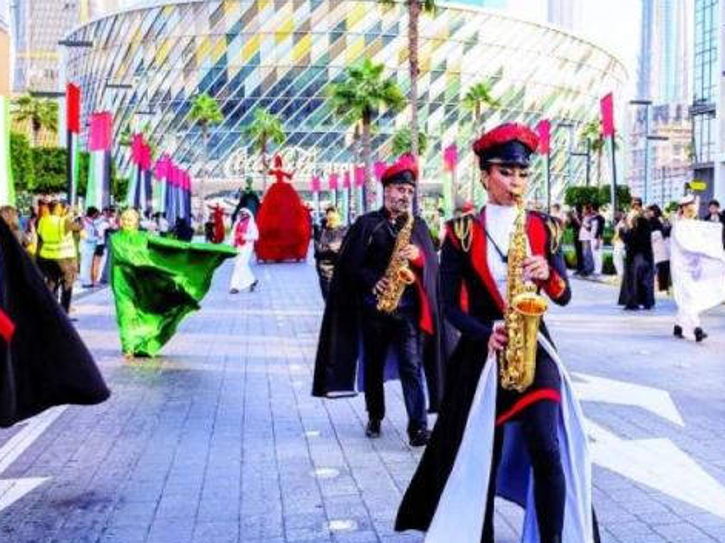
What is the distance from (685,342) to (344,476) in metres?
7.62

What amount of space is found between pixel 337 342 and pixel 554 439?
382 cm

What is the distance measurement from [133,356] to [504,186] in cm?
853

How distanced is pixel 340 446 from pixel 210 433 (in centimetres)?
111

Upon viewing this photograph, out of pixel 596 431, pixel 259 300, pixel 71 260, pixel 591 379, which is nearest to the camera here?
pixel 596 431

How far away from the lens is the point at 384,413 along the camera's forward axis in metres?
7.31

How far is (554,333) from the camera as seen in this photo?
44.6ft

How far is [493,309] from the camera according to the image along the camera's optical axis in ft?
13.1

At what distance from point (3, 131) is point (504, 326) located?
11.9 m

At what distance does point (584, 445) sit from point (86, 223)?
23.0 metres

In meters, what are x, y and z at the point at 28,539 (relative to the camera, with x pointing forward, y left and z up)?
(5.07, 1.55, -1.25)

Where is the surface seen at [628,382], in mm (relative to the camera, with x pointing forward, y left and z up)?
(9447, -2461, -1027)

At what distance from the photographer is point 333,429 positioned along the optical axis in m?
7.57

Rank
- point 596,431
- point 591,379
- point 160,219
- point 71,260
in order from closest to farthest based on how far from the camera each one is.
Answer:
point 596,431 < point 591,379 < point 71,260 < point 160,219

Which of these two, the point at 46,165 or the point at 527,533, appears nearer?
the point at 527,533

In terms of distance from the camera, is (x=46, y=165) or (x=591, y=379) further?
(x=46, y=165)

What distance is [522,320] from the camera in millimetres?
3709

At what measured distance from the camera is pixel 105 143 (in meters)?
26.3

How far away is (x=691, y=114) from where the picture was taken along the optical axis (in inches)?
1809

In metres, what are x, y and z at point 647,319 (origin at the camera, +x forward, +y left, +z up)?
(15.55, -4.34, -0.73)

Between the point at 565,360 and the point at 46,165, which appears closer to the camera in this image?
the point at 565,360

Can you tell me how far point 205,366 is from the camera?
11095 mm

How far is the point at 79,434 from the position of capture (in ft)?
25.1
